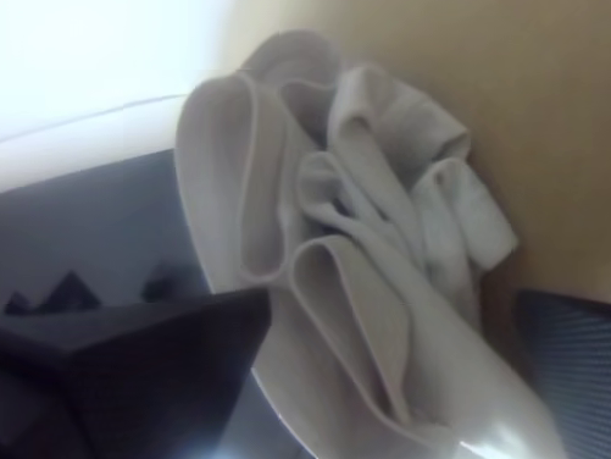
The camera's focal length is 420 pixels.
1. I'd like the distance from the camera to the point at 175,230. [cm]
Roughly 171.0 centimetres.
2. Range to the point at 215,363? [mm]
85 millimetres or so.
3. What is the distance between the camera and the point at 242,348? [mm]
I'd say 96 millimetres.
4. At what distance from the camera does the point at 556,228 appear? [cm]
12.6 centimetres from the camera.
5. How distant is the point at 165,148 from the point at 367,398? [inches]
About 68.7 inches, straight-line.
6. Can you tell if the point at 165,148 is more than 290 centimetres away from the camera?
No
